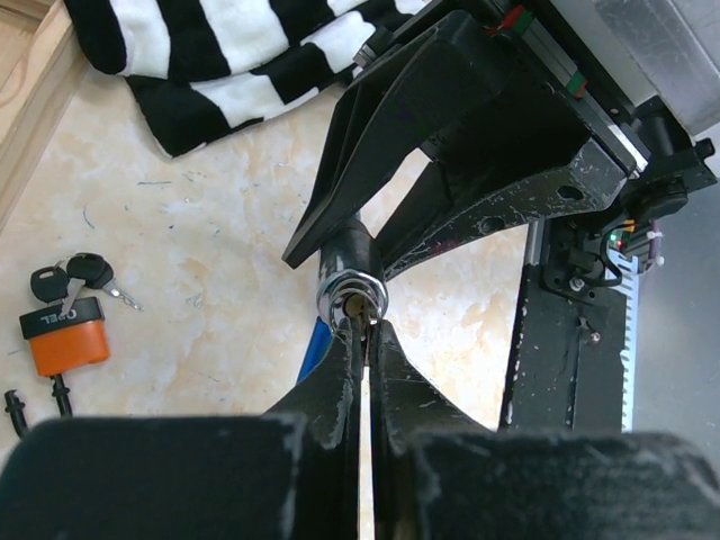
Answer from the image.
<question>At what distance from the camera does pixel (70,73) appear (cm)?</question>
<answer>36.8 cm</answer>
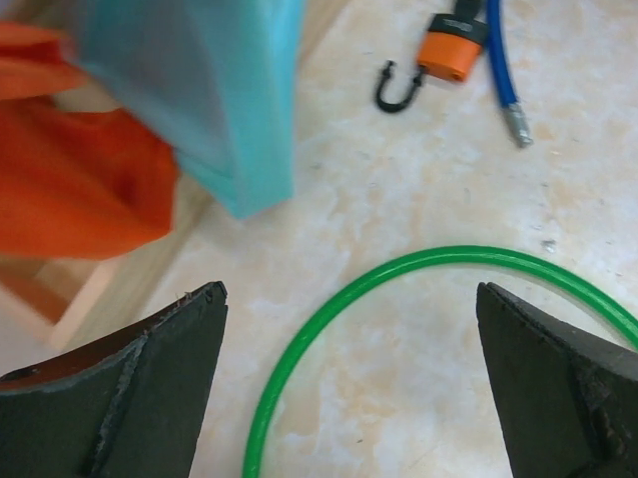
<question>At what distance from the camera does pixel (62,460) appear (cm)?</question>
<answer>7.0 cm</answer>
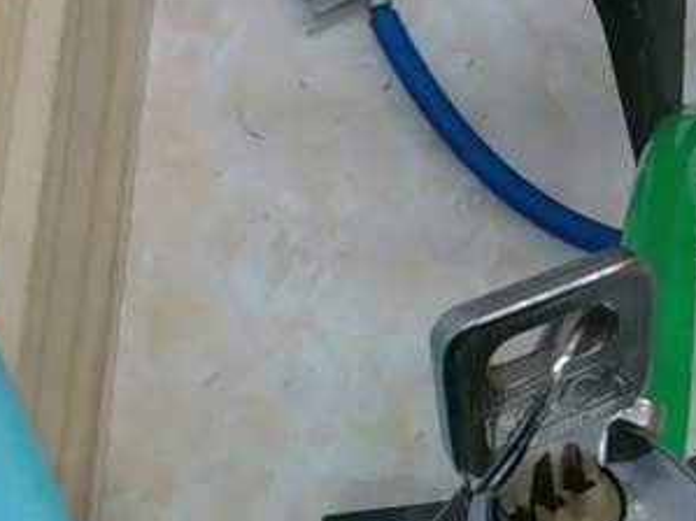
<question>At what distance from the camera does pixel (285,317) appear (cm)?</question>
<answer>39.6 cm</answer>
